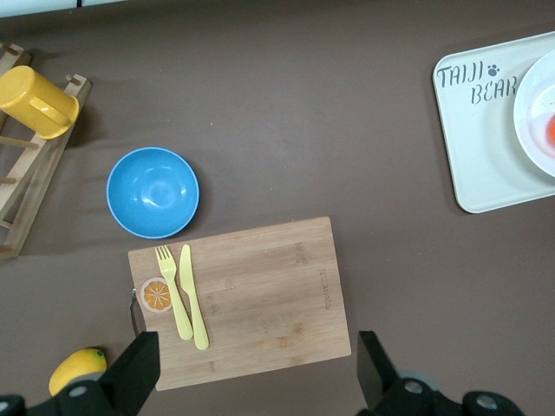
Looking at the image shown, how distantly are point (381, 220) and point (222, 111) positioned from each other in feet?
1.046

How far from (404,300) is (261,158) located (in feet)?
1.121

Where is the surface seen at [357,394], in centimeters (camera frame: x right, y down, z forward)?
(13.4, 31.6, 57.6)

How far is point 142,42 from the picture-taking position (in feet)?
1.742

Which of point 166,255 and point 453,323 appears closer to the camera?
point 166,255

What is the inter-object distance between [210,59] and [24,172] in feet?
1.050

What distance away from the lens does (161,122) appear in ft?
1.769

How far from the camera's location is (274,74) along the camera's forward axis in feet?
1.782

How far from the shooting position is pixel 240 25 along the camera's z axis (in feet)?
1.761

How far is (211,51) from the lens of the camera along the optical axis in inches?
21.13

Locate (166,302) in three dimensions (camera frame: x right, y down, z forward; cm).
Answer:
(-18.1, 14.5, 53.6)

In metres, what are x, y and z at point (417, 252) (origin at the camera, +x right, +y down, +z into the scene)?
(0.233, 0.069, 0.569)

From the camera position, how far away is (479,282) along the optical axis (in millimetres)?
576

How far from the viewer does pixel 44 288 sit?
0.544 meters

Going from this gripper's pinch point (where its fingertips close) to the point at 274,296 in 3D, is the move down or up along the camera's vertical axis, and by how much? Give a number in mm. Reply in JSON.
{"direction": "down", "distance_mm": 76}

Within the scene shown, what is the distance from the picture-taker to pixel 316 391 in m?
0.573

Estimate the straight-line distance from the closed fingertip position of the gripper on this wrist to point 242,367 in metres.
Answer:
0.436

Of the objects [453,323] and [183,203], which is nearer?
[183,203]

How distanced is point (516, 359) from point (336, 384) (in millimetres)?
322

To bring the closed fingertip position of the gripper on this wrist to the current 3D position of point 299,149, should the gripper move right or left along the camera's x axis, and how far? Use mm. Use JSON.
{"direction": "right", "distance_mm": 42}

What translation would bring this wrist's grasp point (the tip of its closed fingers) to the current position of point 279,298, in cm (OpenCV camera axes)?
(0.9, 7.9, 38.4)

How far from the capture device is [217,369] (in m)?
0.549

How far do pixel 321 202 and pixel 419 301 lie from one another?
0.241 m

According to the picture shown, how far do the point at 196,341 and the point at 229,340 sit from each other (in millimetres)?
53
